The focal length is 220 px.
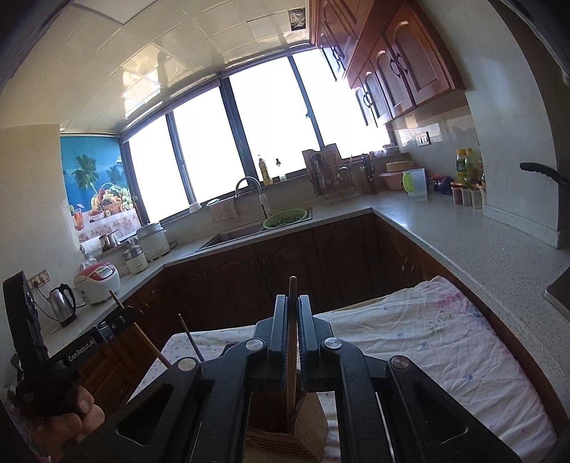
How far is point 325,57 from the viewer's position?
1.312 metres

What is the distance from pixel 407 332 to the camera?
358mm

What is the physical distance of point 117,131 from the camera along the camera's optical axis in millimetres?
1686

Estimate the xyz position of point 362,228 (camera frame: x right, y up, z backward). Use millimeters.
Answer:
(414, 89, -1205)

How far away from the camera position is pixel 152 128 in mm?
1804

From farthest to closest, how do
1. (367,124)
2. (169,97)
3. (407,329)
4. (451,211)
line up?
(169,97), (367,124), (451,211), (407,329)

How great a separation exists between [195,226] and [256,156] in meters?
0.861

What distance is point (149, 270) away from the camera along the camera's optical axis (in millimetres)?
1364

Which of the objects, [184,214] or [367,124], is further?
[184,214]

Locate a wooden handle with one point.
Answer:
(292, 342)

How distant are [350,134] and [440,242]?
1.519m

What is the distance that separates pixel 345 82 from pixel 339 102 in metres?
0.292

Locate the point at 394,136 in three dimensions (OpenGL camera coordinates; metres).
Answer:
(0.943, 0.970, -1.632)

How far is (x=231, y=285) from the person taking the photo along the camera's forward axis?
140.4cm

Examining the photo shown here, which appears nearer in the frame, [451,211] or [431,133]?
[451,211]

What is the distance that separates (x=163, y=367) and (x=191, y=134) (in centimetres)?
209.2

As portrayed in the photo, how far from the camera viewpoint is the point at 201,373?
6.3 centimetres

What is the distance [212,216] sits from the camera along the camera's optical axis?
72.54 inches
